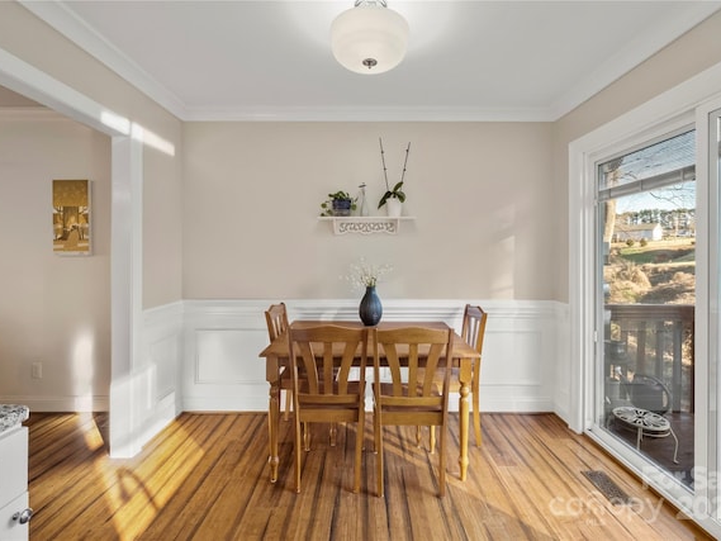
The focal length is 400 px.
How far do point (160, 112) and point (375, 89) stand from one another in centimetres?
170

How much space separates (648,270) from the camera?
2453 millimetres

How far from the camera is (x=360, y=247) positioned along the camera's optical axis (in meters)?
3.53

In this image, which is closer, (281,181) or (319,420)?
(319,420)

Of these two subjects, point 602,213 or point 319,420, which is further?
point 602,213

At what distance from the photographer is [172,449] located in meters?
2.85

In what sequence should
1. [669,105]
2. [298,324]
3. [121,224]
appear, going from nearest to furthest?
1. [669,105]
2. [121,224]
3. [298,324]

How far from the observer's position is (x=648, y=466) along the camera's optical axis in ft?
7.91

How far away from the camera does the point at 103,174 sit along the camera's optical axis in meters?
3.42

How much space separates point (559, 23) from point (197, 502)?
11.0 feet

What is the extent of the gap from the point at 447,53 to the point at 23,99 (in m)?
3.24

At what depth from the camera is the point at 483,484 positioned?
92.9 inches

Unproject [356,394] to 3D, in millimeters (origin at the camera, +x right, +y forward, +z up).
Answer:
(-21, 2352, -733)

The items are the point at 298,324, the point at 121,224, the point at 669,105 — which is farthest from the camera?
the point at 298,324

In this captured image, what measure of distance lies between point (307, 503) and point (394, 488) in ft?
1.66

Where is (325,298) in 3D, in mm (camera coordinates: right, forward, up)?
(-313, 3535, -247)

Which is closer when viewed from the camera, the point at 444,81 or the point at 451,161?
the point at 444,81

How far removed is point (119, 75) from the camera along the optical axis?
2672 millimetres

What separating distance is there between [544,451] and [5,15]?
154 inches

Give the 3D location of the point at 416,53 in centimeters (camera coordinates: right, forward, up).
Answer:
(36, 253, 138)

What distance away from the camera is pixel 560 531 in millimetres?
1967

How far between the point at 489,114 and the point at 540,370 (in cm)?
228

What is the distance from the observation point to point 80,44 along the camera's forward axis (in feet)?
7.58
